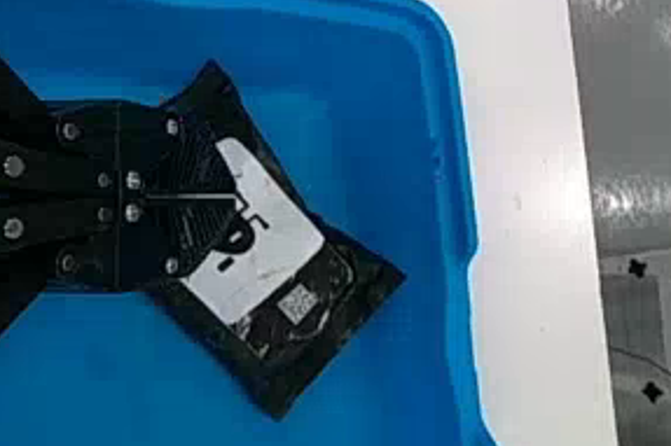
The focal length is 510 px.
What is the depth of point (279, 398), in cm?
23.0
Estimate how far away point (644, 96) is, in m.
1.841
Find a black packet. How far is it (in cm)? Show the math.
Pixel: (288, 286)
Opposite edges: (169, 311), (296, 191)
Span in pixels = √((296 - 169)² + (311 - 191)²) = 175 px
True span ≈ 7.2 cm
Depth = focal length · true span / span in pixels = 510 · 7.2 / 175 = 21.0 cm
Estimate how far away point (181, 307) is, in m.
0.206
